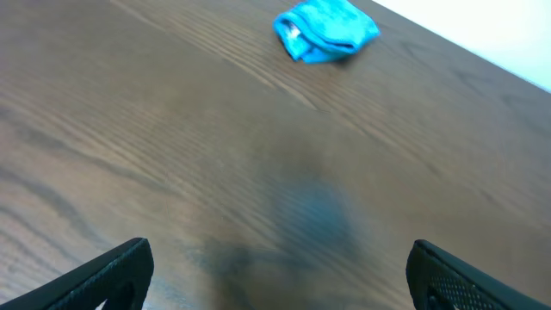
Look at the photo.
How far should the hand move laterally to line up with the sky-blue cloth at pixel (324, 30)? From here, 6.2 centimetres right.
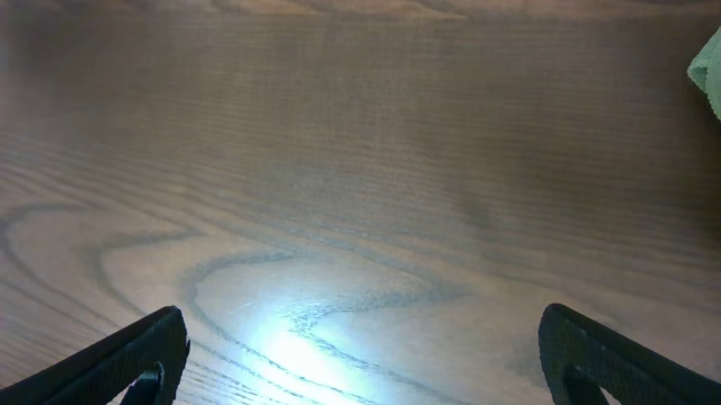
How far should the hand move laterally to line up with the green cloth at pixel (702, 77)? From here, 19.4 centimetres right.
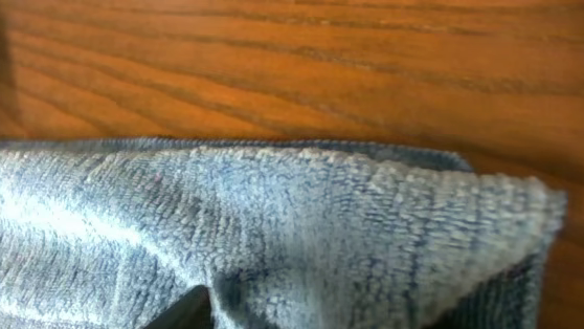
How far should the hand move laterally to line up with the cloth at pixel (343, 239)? From here, 1.3 centimetres right.
